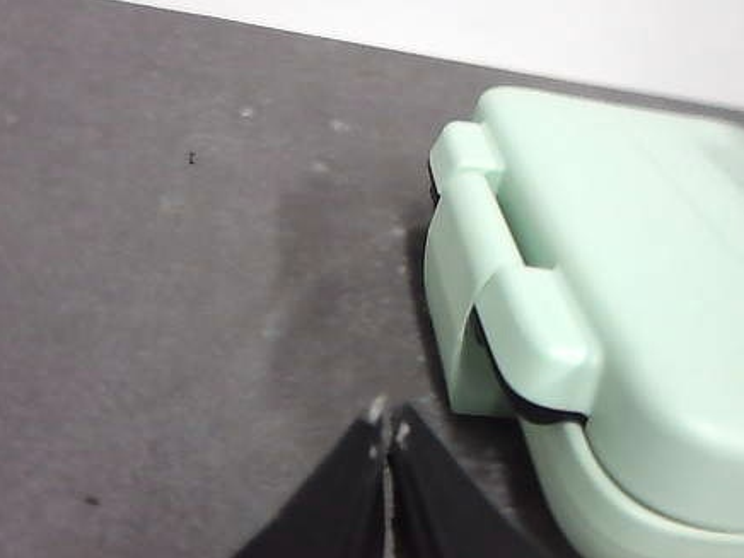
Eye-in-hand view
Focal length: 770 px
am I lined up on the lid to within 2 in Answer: Nope
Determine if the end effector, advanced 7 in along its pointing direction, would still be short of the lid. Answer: Nope
